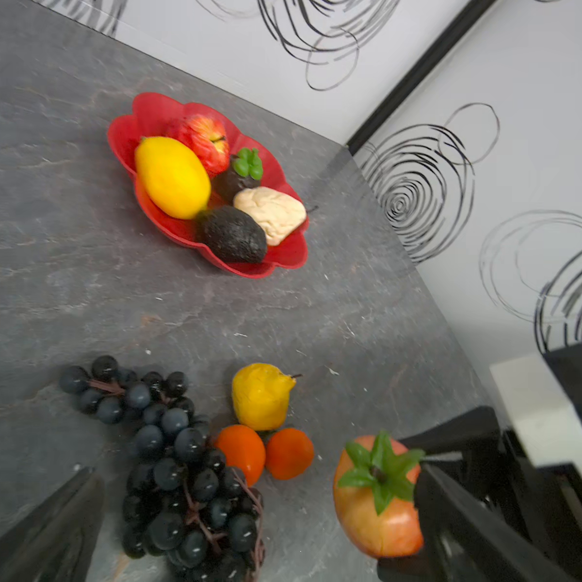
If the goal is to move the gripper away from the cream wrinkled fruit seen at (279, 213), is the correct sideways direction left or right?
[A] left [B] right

[A]

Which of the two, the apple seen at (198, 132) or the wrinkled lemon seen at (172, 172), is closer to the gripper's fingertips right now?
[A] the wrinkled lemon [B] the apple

[A]

